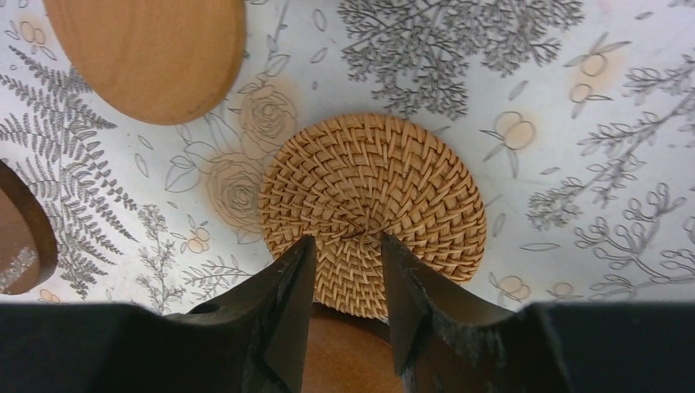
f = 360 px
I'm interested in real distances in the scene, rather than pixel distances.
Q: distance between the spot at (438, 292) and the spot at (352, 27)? Around 3.8 inches.
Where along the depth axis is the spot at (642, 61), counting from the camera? Around 4.3 inches.
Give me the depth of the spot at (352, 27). Around 5.0 inches.
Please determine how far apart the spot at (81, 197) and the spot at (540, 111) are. Around 9.2 inches.
